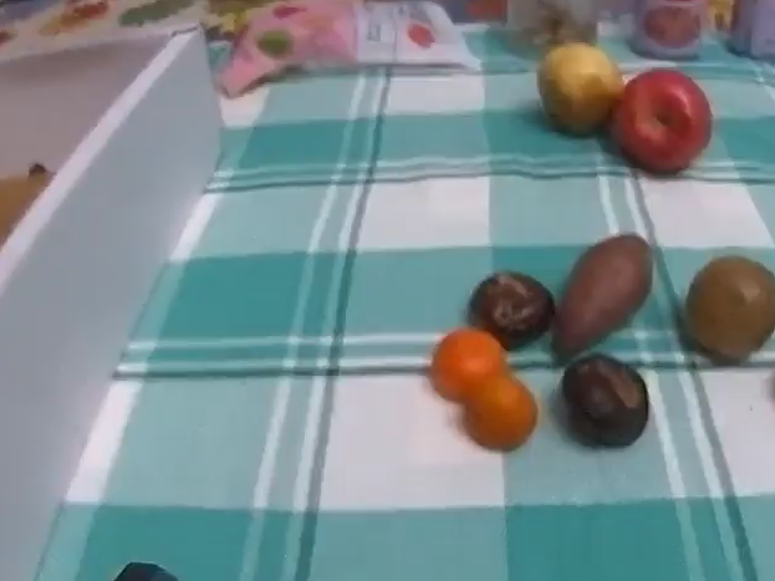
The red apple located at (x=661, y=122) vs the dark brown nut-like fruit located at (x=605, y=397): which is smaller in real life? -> the dark brown nut-like fruit
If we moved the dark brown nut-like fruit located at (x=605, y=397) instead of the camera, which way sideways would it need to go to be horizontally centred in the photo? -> left
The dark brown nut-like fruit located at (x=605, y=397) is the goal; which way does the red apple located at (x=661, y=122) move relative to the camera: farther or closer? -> closer
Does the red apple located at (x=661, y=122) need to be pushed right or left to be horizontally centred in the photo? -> left
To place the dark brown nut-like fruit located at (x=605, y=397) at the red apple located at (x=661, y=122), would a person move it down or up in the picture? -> up
